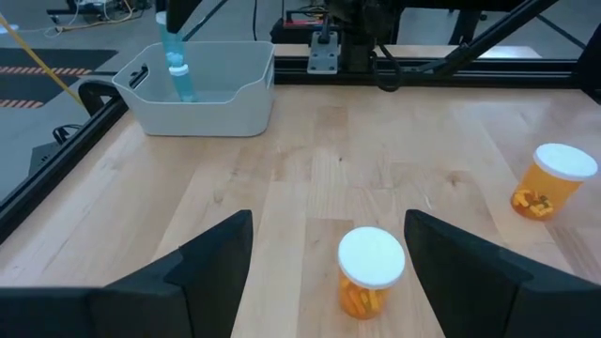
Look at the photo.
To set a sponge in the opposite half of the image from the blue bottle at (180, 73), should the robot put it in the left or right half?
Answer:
right
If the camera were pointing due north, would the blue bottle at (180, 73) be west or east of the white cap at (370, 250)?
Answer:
west
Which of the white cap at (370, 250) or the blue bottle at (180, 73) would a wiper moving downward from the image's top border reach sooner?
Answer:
the blue bottle
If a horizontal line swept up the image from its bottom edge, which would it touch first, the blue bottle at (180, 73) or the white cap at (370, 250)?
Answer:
the white cap
